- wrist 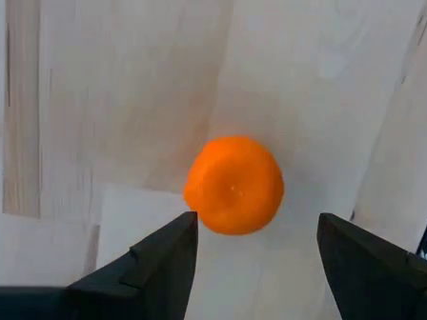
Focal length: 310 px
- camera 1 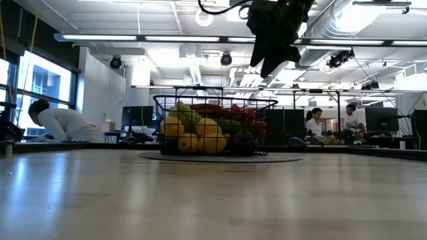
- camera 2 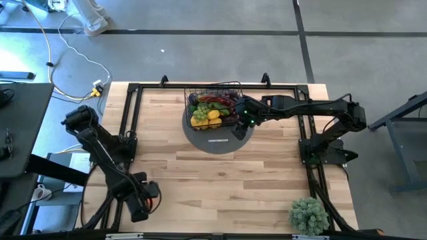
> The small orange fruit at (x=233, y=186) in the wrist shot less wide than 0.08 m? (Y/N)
Y
